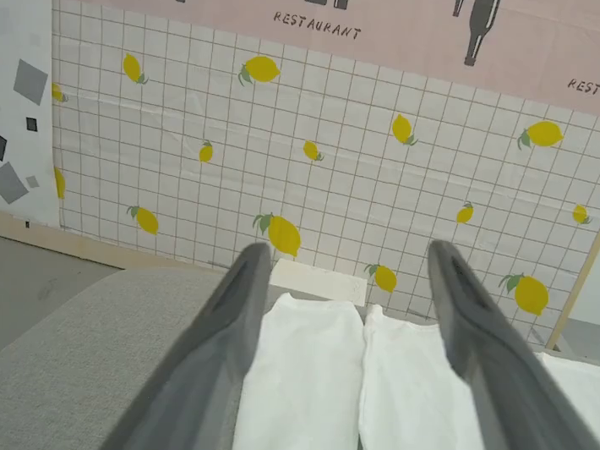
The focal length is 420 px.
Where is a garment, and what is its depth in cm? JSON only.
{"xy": [297, 436], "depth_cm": 28.2}
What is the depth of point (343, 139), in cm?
89.7
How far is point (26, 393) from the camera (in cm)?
28.5
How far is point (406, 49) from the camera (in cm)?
82.1
